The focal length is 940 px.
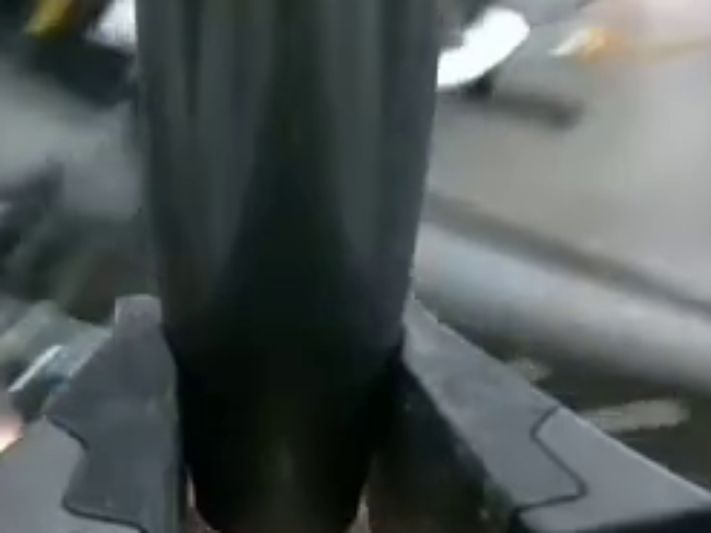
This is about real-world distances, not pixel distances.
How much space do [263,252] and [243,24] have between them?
20 millimetres

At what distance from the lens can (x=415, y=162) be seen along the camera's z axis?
86 mm

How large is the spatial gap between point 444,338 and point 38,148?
966 mm

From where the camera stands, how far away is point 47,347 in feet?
0.898

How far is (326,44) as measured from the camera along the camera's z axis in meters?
0.075

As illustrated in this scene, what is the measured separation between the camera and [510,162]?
2984 mm

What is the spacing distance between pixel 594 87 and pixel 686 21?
0.652 meters

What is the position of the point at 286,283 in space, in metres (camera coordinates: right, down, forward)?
(-0.006, 0.001, 0.083)

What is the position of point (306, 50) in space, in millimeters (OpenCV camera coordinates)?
(-4, -17, 74)

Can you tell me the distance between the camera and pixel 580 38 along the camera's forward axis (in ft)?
12.397

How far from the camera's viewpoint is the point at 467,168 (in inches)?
118.43

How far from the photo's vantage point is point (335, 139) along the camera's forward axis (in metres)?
0.078

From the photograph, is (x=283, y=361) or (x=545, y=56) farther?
(x=545, y=56)

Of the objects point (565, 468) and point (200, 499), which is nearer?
point (565, 468)

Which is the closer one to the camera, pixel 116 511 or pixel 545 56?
pixel 116 511

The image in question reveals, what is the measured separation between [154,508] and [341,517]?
0.122 feet

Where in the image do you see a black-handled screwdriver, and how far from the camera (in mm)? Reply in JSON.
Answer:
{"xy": [283, 1], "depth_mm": 73}

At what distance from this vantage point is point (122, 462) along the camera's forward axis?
6.6 centimetres
